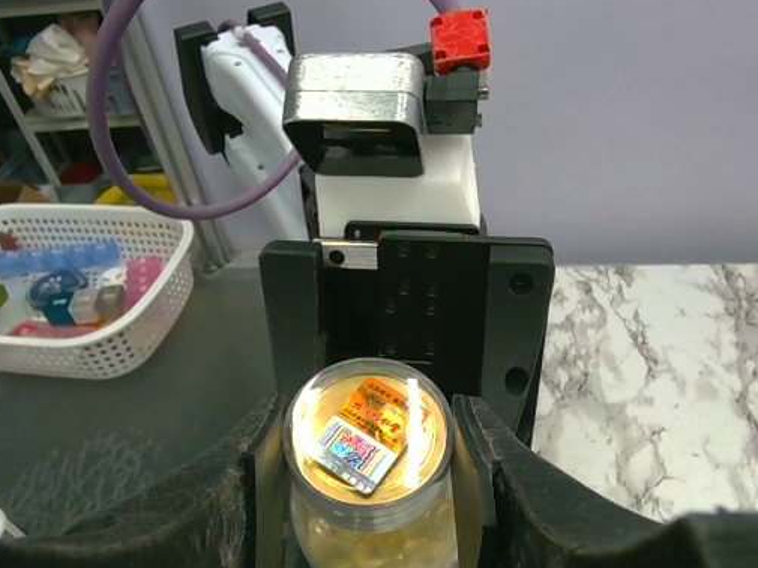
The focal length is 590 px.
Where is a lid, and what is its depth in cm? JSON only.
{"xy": [379, 484], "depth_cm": 12.9}
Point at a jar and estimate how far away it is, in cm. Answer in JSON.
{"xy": [369, 421], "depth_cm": 13.7}
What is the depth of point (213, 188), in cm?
74.1
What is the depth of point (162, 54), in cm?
62.9
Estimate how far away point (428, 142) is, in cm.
20.1
